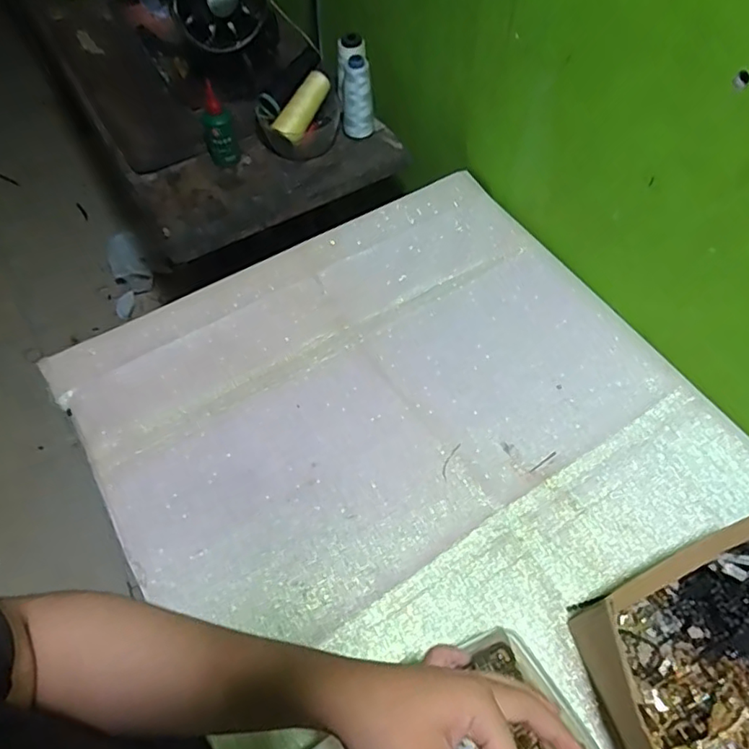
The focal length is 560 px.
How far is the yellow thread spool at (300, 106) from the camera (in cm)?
81.0
